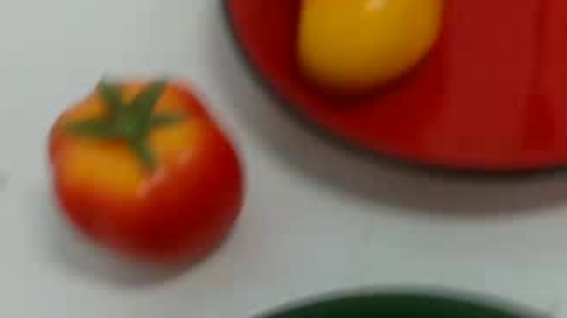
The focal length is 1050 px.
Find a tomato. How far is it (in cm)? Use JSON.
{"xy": [147, 168], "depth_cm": 35.7}
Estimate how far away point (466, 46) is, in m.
0.443
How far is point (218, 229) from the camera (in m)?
0.383
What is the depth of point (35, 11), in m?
0.476
